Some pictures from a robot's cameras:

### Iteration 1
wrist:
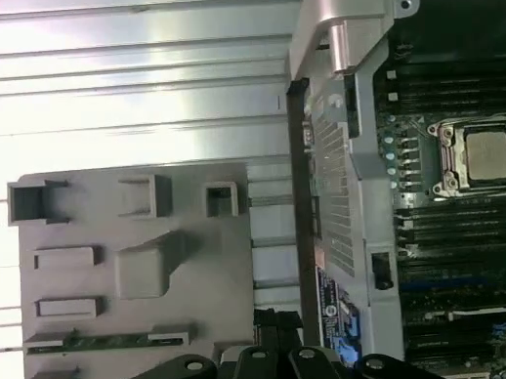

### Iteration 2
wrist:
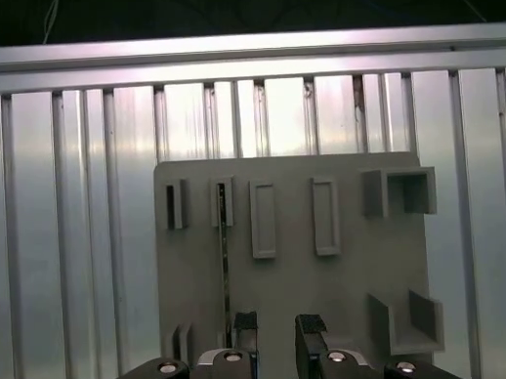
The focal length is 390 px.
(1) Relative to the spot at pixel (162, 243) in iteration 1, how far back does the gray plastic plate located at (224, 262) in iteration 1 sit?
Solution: around 11.1cm
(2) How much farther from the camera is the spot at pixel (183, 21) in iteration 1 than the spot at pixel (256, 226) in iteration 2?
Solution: 8.7cm
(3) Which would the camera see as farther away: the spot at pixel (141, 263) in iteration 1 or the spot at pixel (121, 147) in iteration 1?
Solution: the spot at pixel (121, 147) in iteration 1
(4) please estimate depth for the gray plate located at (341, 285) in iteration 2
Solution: around 29.8cm
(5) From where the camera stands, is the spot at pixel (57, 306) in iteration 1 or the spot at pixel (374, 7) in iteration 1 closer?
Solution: the spot at pixel (374, 7) in iteration 1
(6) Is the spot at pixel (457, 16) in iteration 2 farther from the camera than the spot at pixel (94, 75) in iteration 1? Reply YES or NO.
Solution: YES
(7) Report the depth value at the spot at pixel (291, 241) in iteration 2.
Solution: around 29.7cm
